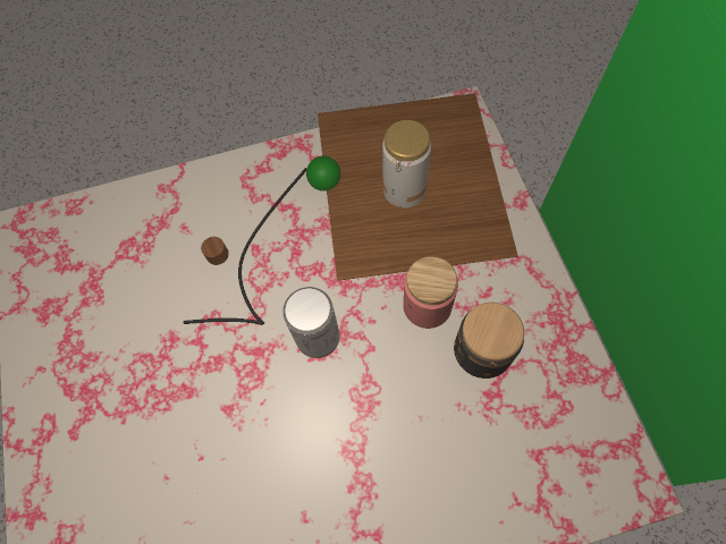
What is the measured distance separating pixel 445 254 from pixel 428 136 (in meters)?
0.19

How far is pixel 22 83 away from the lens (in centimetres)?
190.2

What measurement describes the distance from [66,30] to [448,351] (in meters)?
1.88

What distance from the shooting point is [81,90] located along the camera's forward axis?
1881 millimetres

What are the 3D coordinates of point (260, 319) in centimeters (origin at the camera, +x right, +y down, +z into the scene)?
(-15.5, 7.1, 87.4)

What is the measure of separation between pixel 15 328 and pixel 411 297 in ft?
2.00

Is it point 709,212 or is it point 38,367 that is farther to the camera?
point 709,212

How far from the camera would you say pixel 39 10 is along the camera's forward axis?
2035mm

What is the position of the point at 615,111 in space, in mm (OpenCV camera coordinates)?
(497, -316, 1142)

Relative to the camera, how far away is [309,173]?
3.042ft

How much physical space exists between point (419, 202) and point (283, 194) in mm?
225

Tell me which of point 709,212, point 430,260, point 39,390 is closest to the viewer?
point 430,260

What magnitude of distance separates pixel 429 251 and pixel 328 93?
1.09m

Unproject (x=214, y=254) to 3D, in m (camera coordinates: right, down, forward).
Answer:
(-0.228, -0.027, 0.894)

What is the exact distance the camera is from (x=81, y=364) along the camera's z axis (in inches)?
33.89

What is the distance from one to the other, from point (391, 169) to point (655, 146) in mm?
533

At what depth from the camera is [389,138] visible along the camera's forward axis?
0.83 m

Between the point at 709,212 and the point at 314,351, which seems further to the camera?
the point at 709,212

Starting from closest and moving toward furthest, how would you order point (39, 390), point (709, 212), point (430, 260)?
point (430, 260), point (39, 390), point (709, 212)

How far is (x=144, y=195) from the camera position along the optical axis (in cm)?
97.7

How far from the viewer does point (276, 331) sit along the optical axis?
870 mm

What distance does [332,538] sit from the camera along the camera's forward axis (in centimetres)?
75.2
